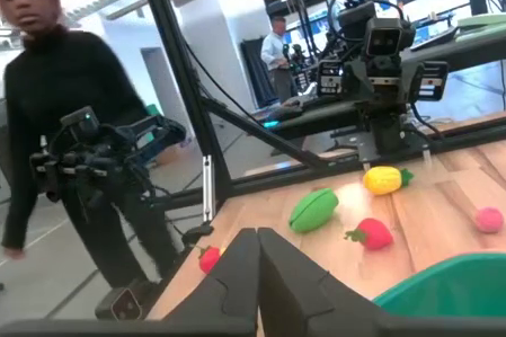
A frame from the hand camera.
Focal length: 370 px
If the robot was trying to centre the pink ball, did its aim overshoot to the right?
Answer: no
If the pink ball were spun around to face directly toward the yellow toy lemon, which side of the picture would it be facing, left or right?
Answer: left
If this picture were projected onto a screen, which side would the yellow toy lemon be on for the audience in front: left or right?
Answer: right
